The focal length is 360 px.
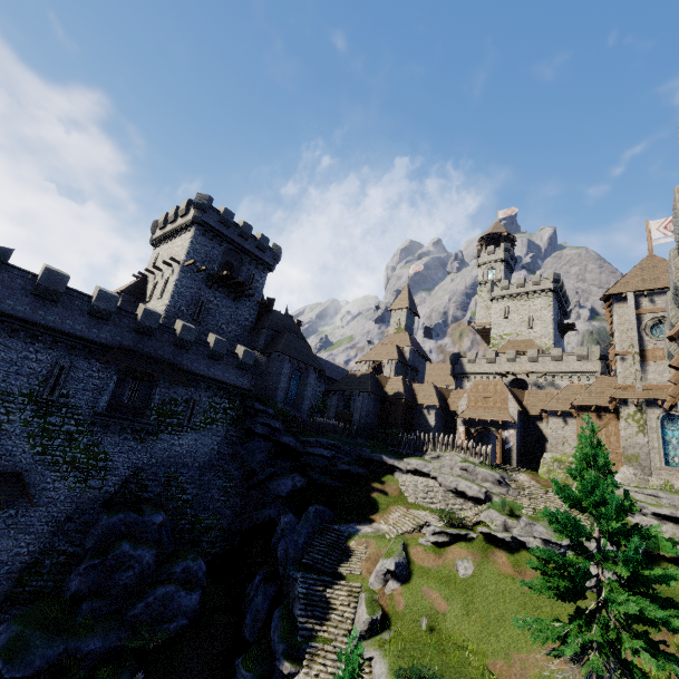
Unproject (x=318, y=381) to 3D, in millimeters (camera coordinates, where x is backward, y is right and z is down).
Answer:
(-58885, -3424, 6961)

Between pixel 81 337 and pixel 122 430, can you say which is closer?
pixel 81 337

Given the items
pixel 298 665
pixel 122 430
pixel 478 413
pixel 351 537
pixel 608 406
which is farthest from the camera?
pixel 478 413

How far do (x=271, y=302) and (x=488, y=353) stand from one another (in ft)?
114

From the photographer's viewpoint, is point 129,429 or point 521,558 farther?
point 129,429

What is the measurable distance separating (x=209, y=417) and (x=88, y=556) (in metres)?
11.6

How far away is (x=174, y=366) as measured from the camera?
28015mm

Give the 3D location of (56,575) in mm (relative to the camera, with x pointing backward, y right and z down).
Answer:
(-21330, -16680, 13935)

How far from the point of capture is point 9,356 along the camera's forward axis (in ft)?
69.6

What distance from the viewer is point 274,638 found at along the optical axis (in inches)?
786

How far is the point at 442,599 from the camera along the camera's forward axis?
67.0ft

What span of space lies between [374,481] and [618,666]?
24.4 metres

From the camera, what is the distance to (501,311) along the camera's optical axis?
2492 inches

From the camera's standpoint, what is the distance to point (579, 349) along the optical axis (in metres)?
48.3

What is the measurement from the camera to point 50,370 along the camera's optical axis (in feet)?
74.2

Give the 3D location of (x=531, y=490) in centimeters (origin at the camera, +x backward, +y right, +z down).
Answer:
(-2967, 1610, 1260)

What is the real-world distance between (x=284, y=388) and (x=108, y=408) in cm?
1559

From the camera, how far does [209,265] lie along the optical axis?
37.7 m

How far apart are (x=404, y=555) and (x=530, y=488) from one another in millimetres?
13583

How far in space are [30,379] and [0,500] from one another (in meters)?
6.70

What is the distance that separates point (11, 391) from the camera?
834 inches

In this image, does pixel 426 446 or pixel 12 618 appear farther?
pixel 426 446

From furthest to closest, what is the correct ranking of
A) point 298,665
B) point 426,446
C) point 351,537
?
point 426,446, point 351,537, point 298,665
